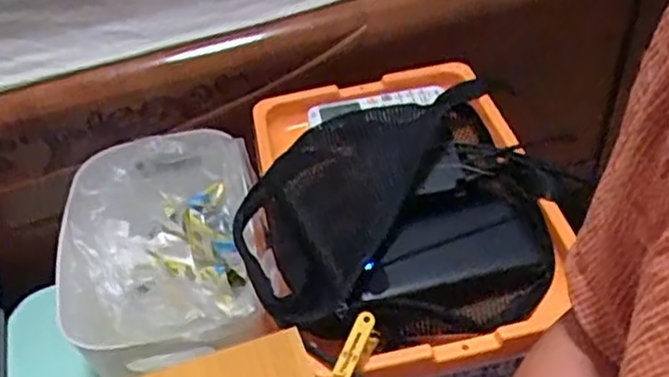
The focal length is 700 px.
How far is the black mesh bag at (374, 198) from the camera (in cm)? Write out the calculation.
Edge pixels: (233, 230), (548, 232)
True size ≈ 27.1 cm
Size in the image = √((548 - 233)² + (232 - 230)²) = 315 px
Distance = focal length · true size / size in the image = 700 · 27.1 / 315 = 60.2 cm
